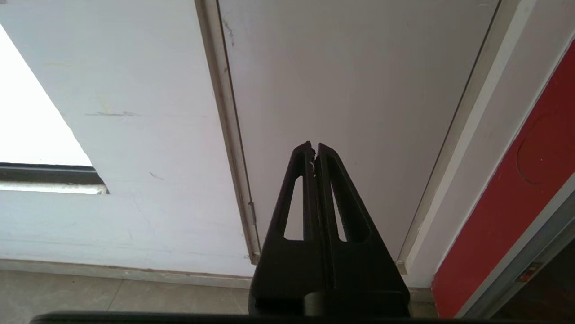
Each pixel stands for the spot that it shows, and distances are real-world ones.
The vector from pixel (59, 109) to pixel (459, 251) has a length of 112.7 centimeters.
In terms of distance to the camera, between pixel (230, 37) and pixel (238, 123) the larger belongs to pixel (238, 123).
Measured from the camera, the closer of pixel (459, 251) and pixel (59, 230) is pixel (459, 251).
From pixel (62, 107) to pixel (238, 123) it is 42.3 centimeters.
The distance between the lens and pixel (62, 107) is 70.0 centimeters.
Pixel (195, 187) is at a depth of 84.8 centimeters.
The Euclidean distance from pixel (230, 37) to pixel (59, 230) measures 101.4 centimeters.
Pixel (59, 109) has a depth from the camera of 70.4 centimeters.
